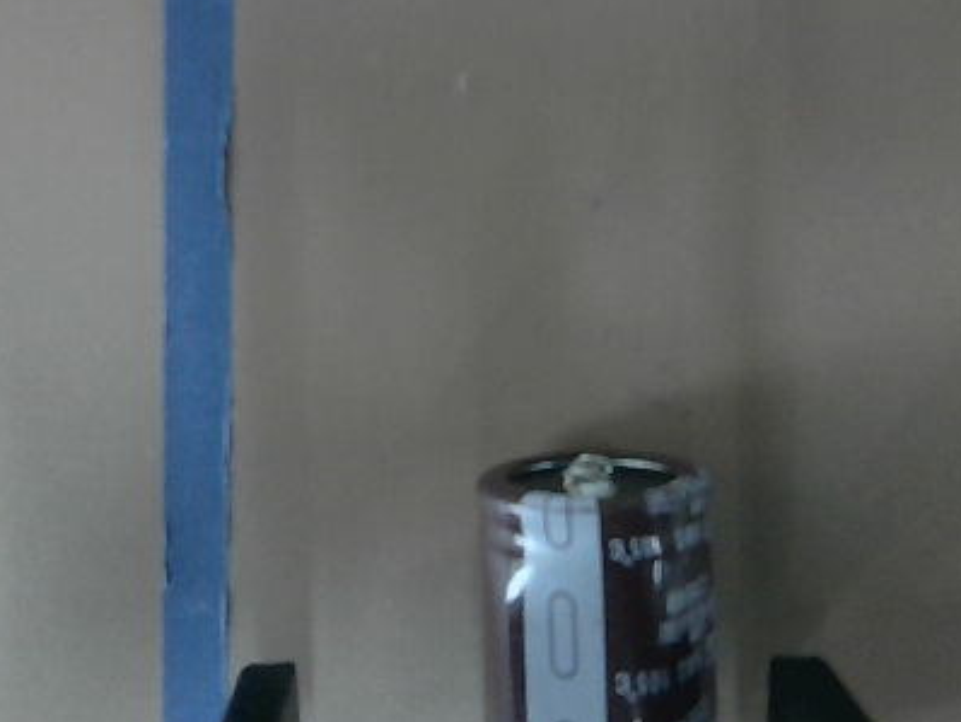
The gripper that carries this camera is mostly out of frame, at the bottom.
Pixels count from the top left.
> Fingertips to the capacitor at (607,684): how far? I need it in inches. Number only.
1.2
